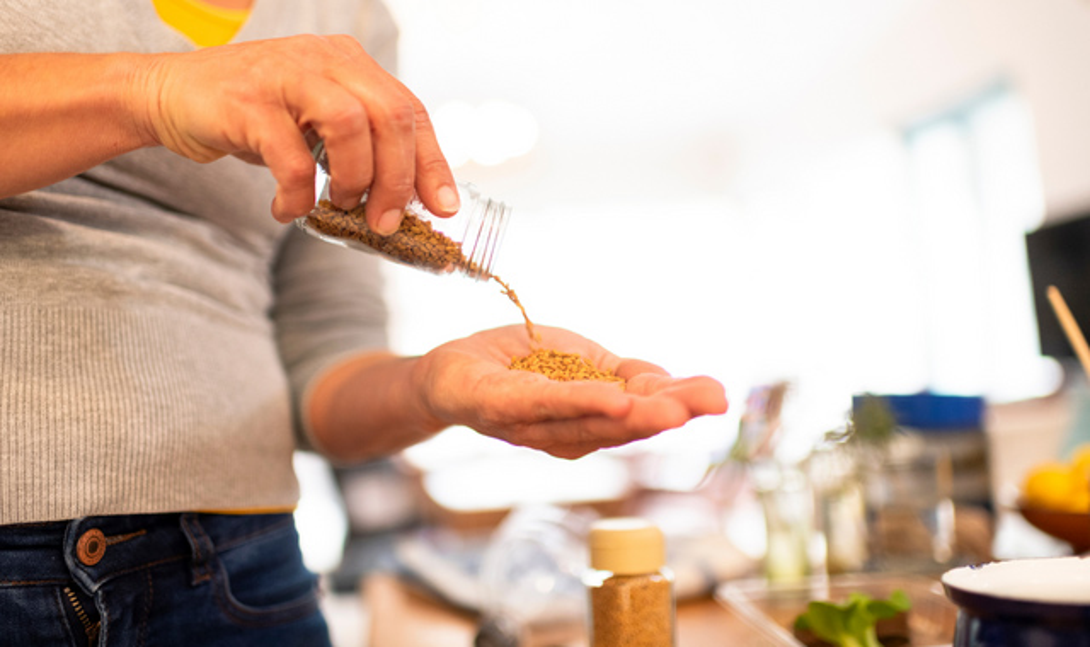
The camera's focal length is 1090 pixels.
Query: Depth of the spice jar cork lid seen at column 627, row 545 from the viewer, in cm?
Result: 61.2 centimeters from the camera.
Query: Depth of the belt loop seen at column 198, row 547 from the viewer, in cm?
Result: 58.0 centimeters from the camera.
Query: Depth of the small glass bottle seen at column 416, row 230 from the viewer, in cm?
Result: 55.7 centimeters from the camera.
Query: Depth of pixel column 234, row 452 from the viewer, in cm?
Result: 61.8 centimeters from the camera.
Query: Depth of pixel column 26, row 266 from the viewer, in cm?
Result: 54.1 centimeters from the camera.
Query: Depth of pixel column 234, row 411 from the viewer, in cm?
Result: 62.7 centimeters from the camera.
